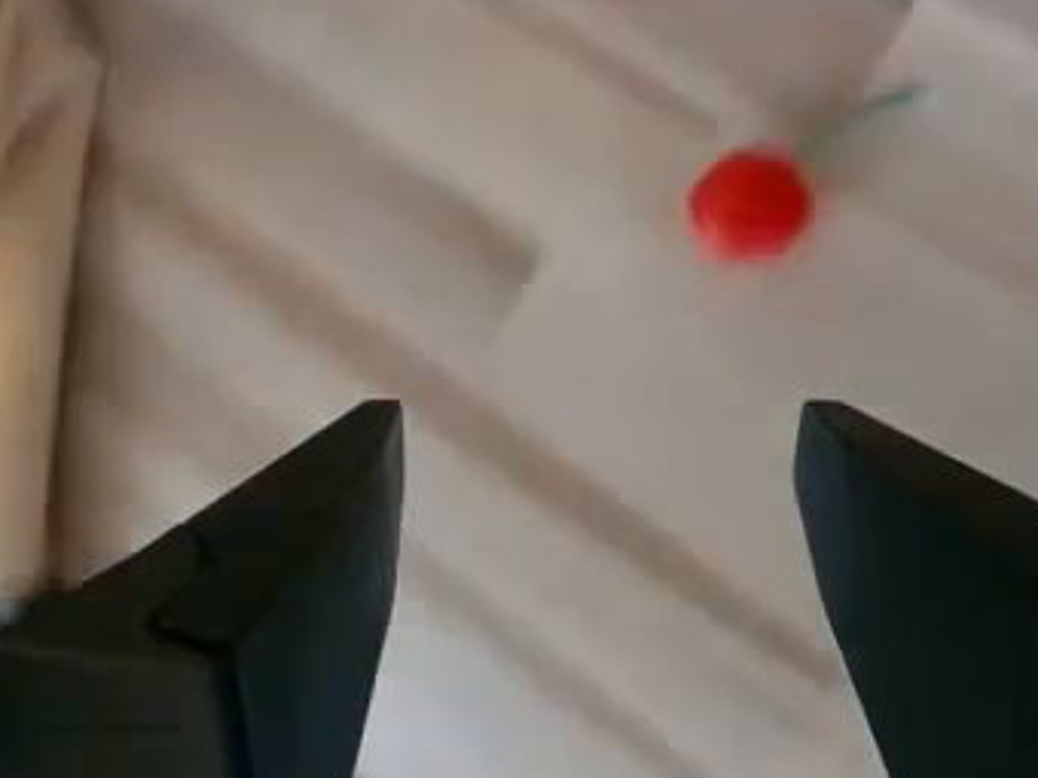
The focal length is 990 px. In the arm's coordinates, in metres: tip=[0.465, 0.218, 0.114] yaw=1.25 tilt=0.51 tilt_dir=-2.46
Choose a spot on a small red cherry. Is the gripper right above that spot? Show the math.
Small red cherry: at (749, 199)
Going straight down, the gripper lands at: (812, 326)
Error right in the image ~ -0.010 m
Error up in the image ~ 0.027 m
Image right, in the arm's axes = (cos(yaw), sin(yaw)) = (cos(1.25), sin(1.25)) = (0.315, 0.949)
Image up, in the arm's axes = (-sin(yaw), cos(yaw)) = (-0.949, 0.315)
Move = error right * image right + error up * image up = -0.010 * (0.315, 0.949) + 0.027 * (-0.949, 0.315) = (-0.029, -0.001) m
New position = tip + move = (0.465, 0.218) + (-0.029, -0.001) = (0.436, 0.217) m
Distance to move = sqrt((-0.029)**2 + (-0.001)**2) = 0.029 m
Lined up (within 0.02 m)? 0.029 >= 0.02, so no
